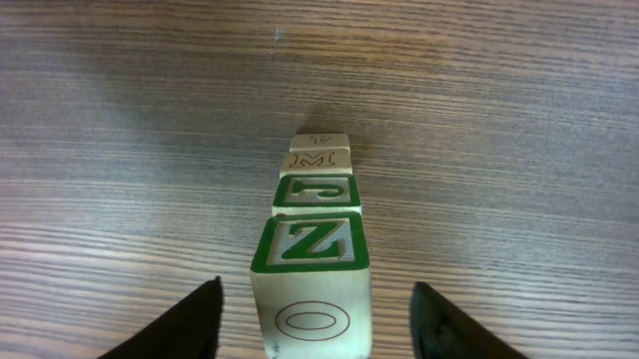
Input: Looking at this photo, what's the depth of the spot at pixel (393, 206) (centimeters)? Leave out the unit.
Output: 20.3
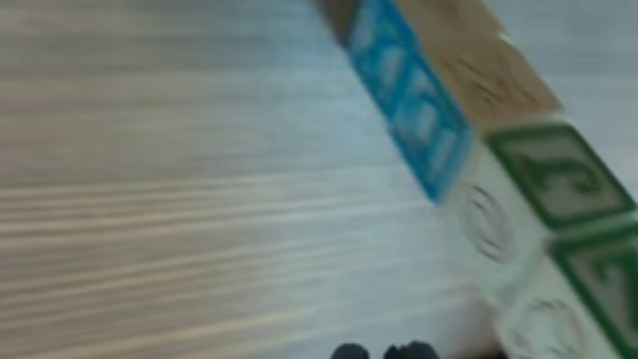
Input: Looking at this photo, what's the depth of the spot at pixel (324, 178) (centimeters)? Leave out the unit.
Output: 26.0
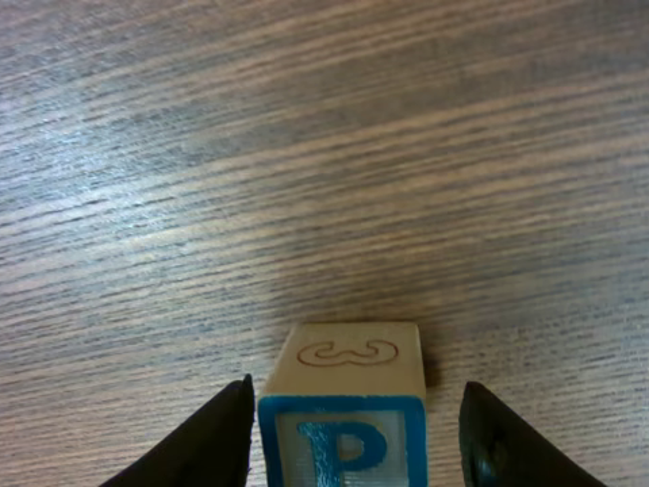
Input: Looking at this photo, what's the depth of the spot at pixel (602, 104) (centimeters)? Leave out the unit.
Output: 8.3
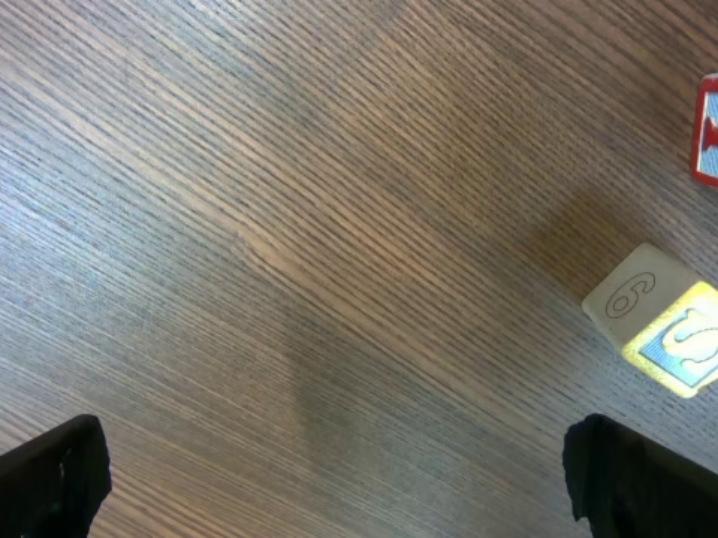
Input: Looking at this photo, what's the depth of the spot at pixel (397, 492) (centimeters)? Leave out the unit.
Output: 20.8
